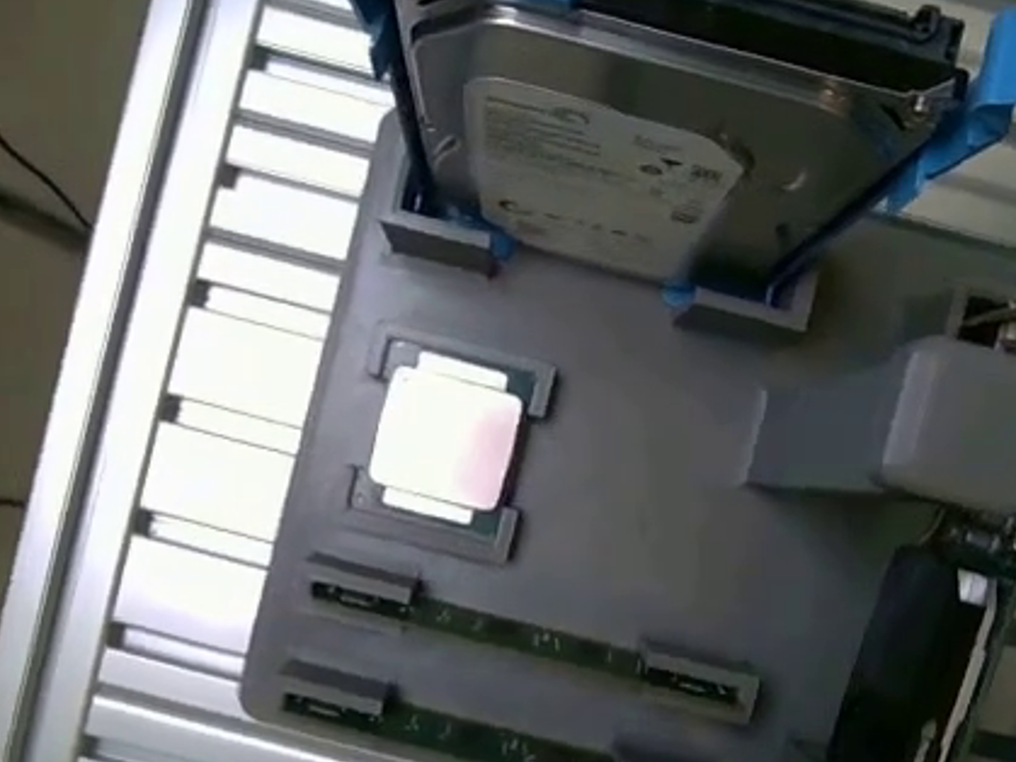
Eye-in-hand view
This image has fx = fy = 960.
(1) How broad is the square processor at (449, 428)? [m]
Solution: about 0.042m
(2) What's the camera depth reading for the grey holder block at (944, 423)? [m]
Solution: about 0.172m
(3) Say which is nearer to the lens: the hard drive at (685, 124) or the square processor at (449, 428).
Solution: the hard drive
